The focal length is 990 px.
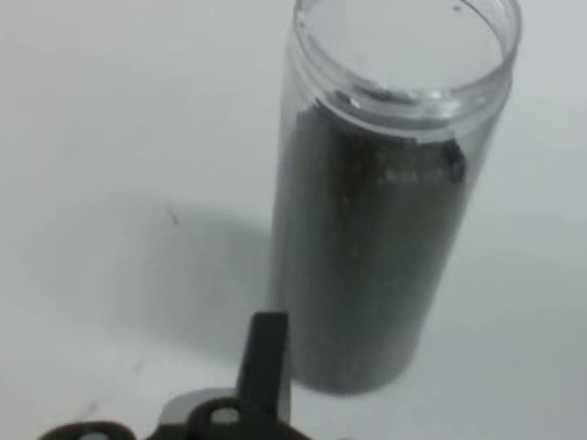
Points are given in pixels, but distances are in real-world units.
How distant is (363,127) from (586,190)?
22.8cm

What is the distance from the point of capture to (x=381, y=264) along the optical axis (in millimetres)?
309

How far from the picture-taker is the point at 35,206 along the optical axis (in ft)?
1.426

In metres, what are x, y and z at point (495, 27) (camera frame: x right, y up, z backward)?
(0.054, 0.051, -0.263)

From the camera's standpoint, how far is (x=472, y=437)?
0.383 meters

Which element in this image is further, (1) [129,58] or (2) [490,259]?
(1) [129,58]

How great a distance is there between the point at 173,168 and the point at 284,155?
15.6 cm

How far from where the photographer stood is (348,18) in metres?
0.261

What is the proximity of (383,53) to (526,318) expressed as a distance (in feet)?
0.633

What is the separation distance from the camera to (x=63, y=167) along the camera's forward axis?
1.466 ft

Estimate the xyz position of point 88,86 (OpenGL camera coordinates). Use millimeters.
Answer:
(-95, 62, -473)

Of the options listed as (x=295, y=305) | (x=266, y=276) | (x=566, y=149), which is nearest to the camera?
(x=295, y=305)

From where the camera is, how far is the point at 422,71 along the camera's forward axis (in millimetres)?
255

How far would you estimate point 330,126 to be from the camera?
10.35 inches

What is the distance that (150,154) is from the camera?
453 mm

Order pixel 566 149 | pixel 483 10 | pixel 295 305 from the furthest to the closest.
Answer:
pixel 566 149
pixel 295 305
pixel 483 10

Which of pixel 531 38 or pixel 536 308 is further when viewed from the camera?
pixel 531 38

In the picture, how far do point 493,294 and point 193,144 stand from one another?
151mm

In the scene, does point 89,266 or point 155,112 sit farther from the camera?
point 155,112

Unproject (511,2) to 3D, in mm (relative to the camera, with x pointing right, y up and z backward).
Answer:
(59, 59, -266)

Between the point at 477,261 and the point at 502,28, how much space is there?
7.14 inches

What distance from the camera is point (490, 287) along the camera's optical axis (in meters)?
0.421

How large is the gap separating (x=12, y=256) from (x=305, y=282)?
0.149 m
